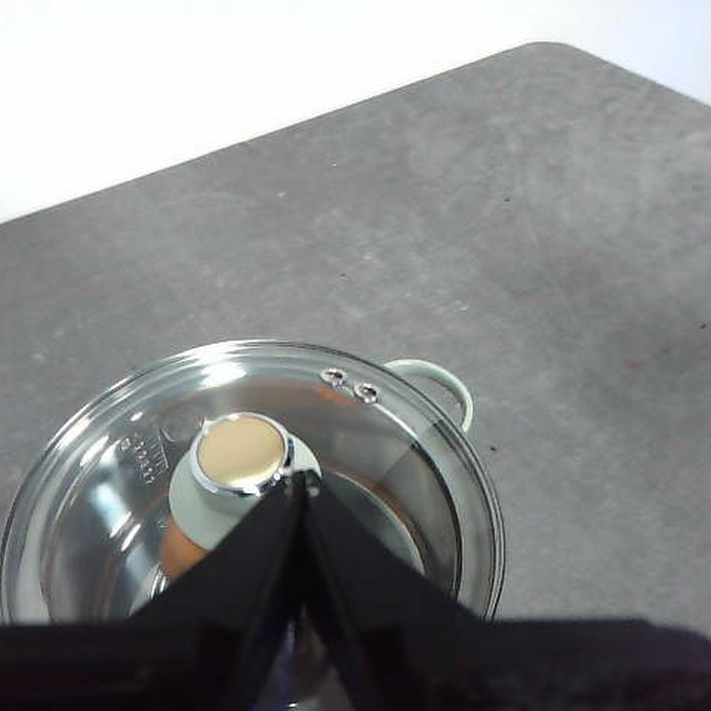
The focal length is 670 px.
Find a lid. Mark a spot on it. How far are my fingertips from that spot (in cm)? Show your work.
Where the fingertips would meet: pixel (299, 492), depth ≈ 13.3 cm
Lid: pixel (431, 492), depth ≈ 37.7 cm
Ahead = object depth − fingertip depth = 37.7 − 13.3 = 24.4 cm
Right of the fingertips ≈ 7.4 cm
Down from the fingertips ≈ 5.0 cm
Total distance = √(ahead² + right² + down²) = √(24.4² + 7.4² + 5.0²) = 26.0 cm
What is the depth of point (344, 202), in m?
0.75
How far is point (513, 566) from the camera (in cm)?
45.1
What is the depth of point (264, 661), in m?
0.09
